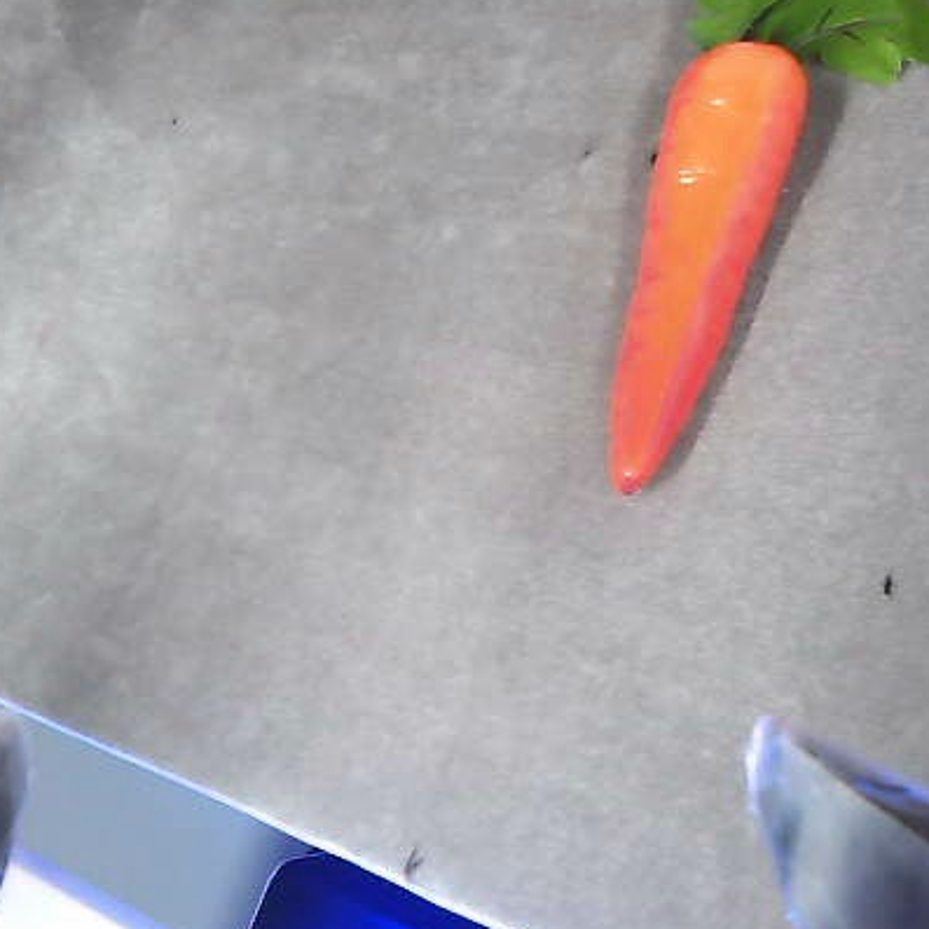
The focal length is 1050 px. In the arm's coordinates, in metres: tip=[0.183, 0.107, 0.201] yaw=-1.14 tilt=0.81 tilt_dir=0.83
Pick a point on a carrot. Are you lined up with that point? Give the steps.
Carrot: at (735, 115)
Where the gripper would land if lowered straight down: (646, 861)
Offset right in the image ≈ 0.049 m
Offset up in the image ≈ 0.211 m
Image right, in the arm's axes = (cos(yaw), sin(yaw)) = (cos(-1.14), sin(-1.14)) = (0.418, -0.909)
Image up, in the arm's axes = (-sin(yaw), cos(yaw)) = (0.909, 0.418)
Move = offset right · image right + offset up · image up = 0.049 · (0.418, -0.909) + 0.211 · (0.909, 0.418) = (0.212, 0.044) m
New position = tip + move = (0.183, 0.107) + (0.212, 0.044) = (0.395, 0.151) m
Distance to move = √(0.212² + 0.044²) = 0.217 m
Lined up (within 0.02 m)? 0.217 ≥ 0.02, so no
